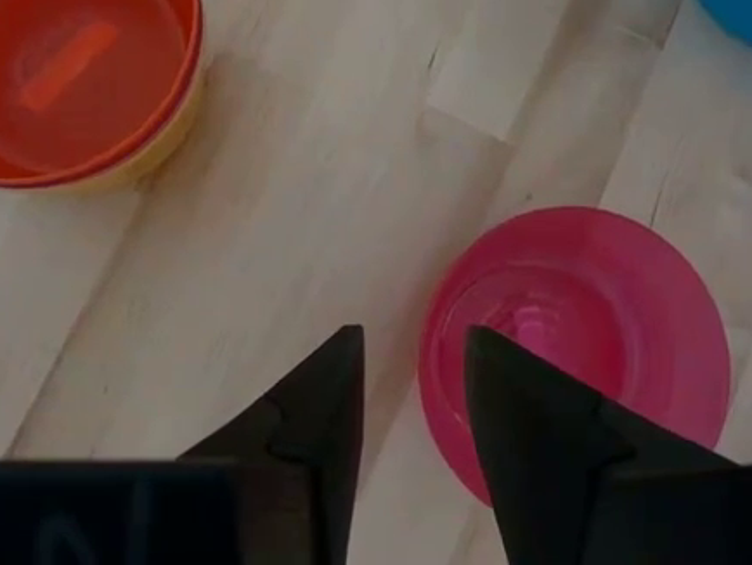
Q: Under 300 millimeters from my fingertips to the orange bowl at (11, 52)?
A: yes
